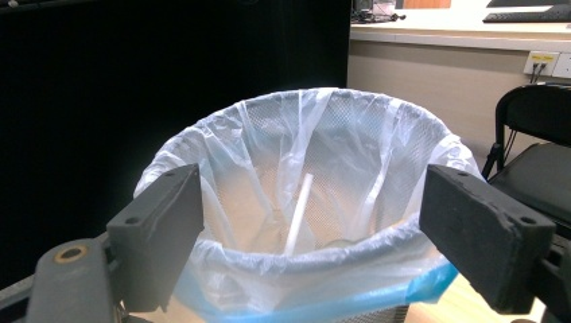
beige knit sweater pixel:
Not found
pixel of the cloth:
Can't see any cloth
white straw pixel:
(298, 214)
the bag-lined bin at (303, 195) depth estimate (cm):
37
